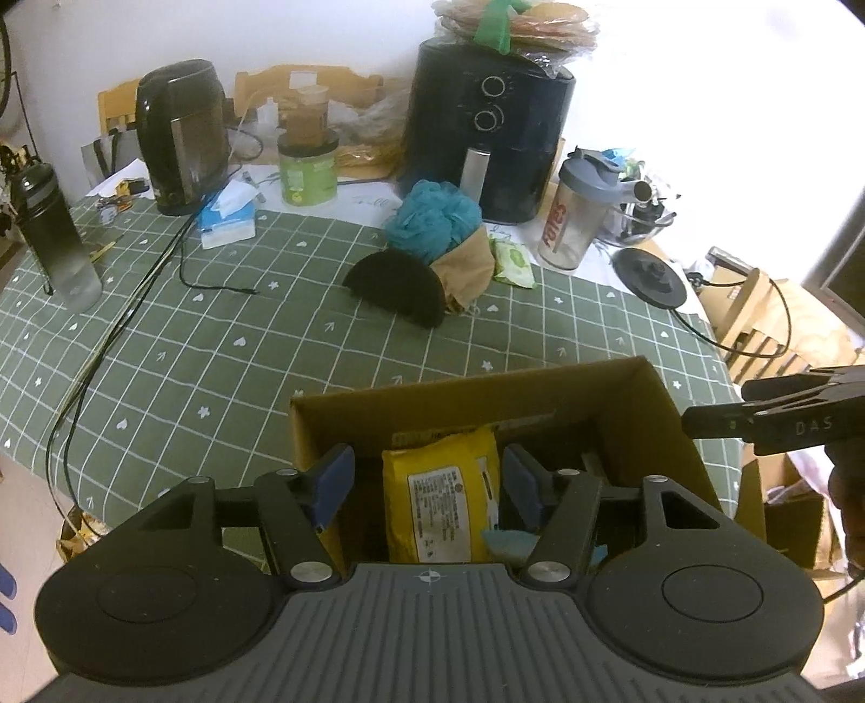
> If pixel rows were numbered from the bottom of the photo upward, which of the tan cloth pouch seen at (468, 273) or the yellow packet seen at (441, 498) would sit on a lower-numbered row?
the yellow packet
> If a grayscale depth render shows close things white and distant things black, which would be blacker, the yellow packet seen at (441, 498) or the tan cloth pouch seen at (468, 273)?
the tan cloth pouch
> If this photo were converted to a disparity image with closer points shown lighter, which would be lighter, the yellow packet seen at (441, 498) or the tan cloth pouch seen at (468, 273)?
the yellow packet
